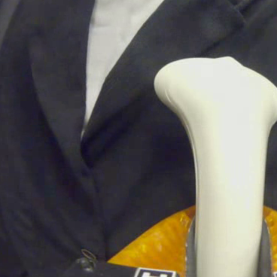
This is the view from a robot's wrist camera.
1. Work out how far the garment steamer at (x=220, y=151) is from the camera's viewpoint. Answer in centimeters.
10.8 centimeters
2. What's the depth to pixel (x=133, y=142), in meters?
0.226 meters
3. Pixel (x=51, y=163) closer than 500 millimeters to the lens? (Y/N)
Y
